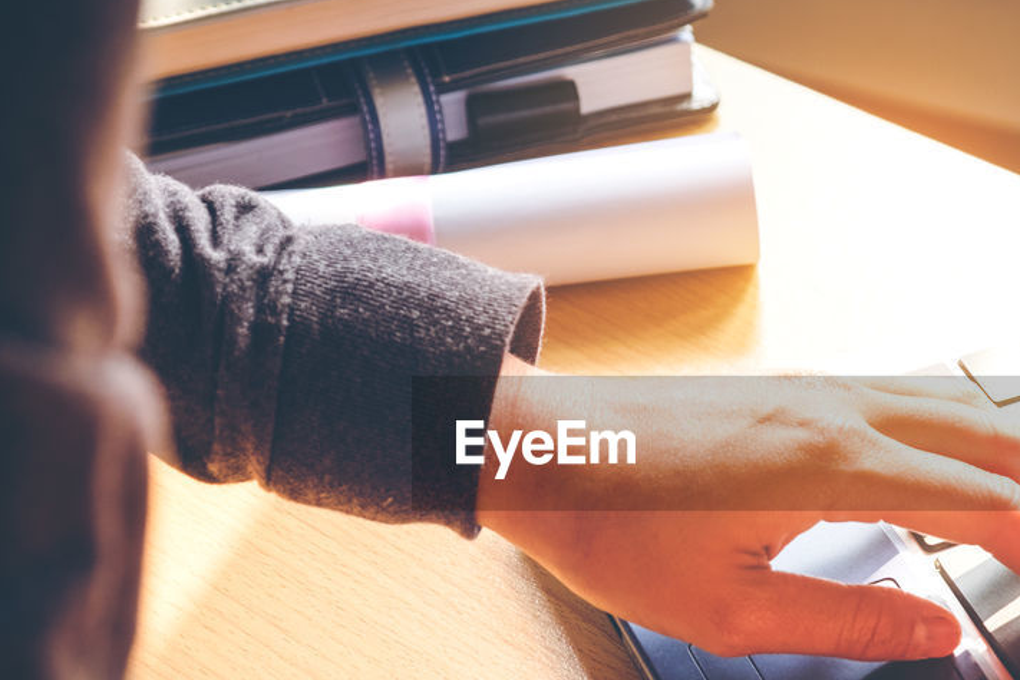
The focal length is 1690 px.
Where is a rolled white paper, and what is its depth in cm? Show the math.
Pixel: (568, 210)
Opposite edges: (274, 202), (756, 205)
Size in pixels = √((756 - 274)² + (205 - 202)²) = 482 px
Real size ≈ 16.9 cm
Distance = focal length · real size / size in pixels = 1690 · 16.9 / 482 = 59.3 cm
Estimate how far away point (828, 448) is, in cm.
49.6
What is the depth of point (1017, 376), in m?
0.540
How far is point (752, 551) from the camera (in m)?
0.483
